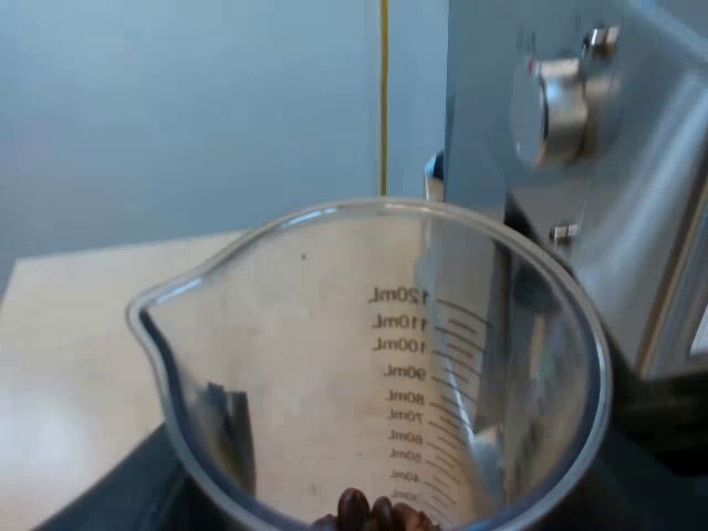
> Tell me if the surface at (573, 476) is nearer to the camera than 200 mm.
yes
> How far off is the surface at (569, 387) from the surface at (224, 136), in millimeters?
993
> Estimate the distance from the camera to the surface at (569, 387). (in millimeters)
98
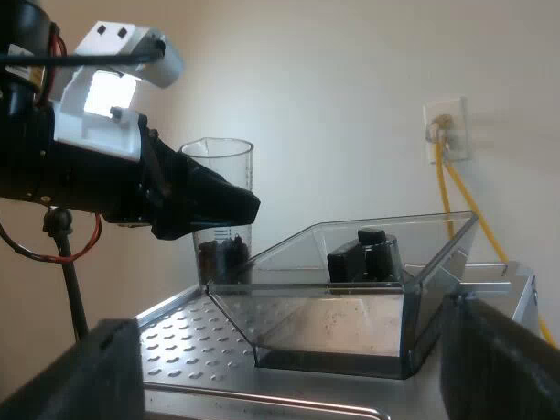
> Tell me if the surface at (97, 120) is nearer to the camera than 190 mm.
no
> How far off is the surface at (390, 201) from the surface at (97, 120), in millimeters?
942
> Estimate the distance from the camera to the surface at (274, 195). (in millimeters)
1345
